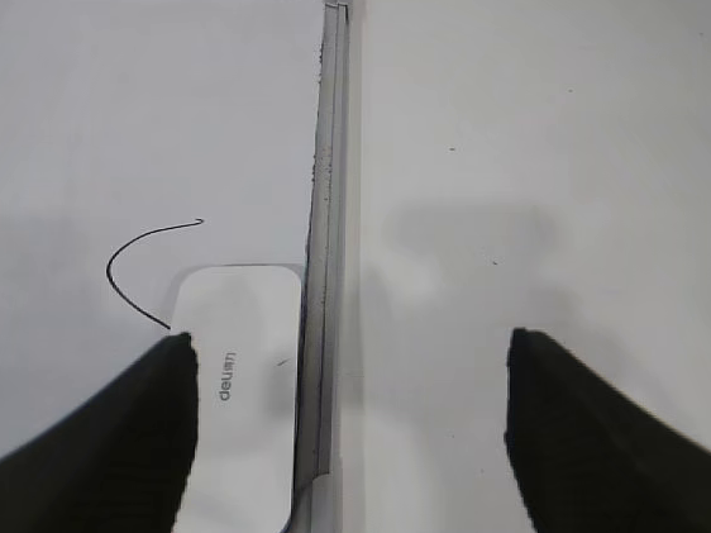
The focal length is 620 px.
<question>Find the depth of the spot at column 523, row 46. No need to be exact.</question>
<answer>47cm</answer>
<question>How far from the camera would you say the eraser seen at column 246, row 399 is? No need to be exact.</question>
<answer>27cm</answer>
<question>the depth at the spot at column 125, row 242? No need to be exact.</question>
<answer>36cm</answer>
<question>The spot at column 490, row 439 is how far from the camera? No need to be exact.</question>
<answer>31cm</answer>
<question>In this picture, how far from the camera is the spot at column 370, row 51? No need to be exact.</question>
<answer>47cm</answer>
